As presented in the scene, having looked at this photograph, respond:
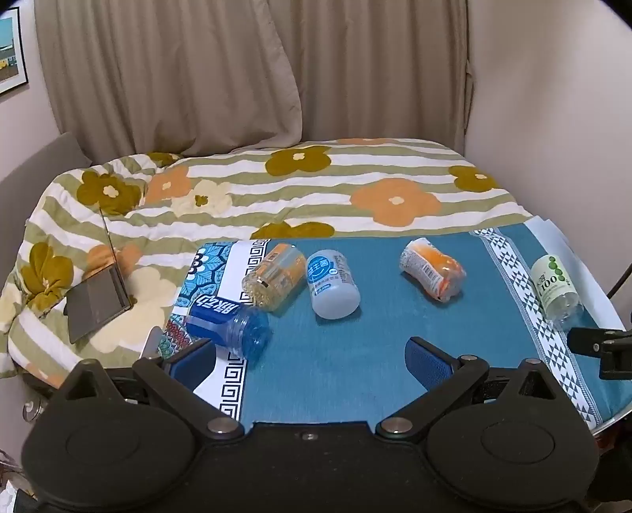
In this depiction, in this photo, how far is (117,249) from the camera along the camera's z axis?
87.5cm

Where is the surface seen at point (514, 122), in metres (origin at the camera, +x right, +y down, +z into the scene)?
(0.857, -0.637, 0.887)

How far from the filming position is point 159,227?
3.017 ft

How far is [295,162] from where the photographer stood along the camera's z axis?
3.667 ft

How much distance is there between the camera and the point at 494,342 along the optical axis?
1.083 feet

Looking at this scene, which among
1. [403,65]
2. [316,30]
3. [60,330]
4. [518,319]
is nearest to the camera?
[518,319]

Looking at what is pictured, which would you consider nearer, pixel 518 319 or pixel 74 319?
pixel 518 319

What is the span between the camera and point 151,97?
3.776ft

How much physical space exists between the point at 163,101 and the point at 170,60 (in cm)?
22.9

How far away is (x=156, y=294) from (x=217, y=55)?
44.10 inches

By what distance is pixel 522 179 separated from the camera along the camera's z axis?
94.0 centimetres

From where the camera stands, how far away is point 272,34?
3.073 feet

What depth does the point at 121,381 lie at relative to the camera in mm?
78

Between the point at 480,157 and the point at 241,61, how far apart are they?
48.56 inches

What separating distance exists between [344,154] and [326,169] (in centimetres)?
14.5

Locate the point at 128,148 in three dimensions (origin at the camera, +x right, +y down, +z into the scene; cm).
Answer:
(-100.1, -69.1, 128.9)

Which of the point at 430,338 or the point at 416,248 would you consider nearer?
the point at 430,338

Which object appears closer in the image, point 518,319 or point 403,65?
point 518,319

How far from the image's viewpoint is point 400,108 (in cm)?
130.4

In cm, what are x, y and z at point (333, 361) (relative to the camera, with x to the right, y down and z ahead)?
(2.8, 10.5, 34.3)

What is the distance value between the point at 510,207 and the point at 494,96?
63.0 cm

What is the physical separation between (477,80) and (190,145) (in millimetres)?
1557

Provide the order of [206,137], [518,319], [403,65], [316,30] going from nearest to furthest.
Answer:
[518,319], [316,30], [403,65], [206,137]
